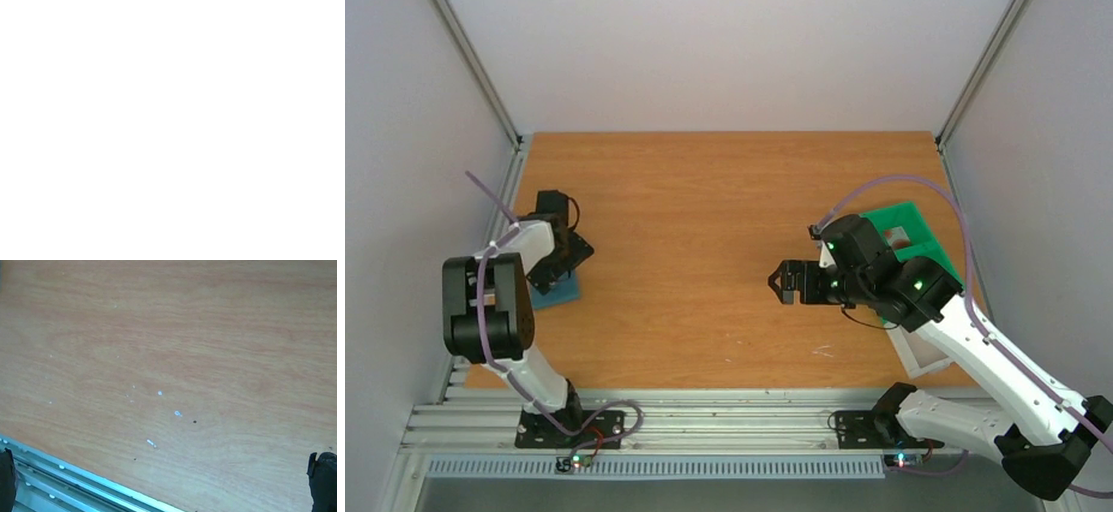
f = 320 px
Q: To center the aluminium rail seen at (64, 489) on the gripper's axis, what sideways and vertical motion is required? I need it in centimetres.
A: Left 12.0 centimeters; down 25.1 centimeters
Q: Question for the scene: gripper goes 50 centimeters ahead in its facing direction — is the aluminium rail seen at (64, 489) still beyond it? Write 1 for yes and 0 for no.
A: 0
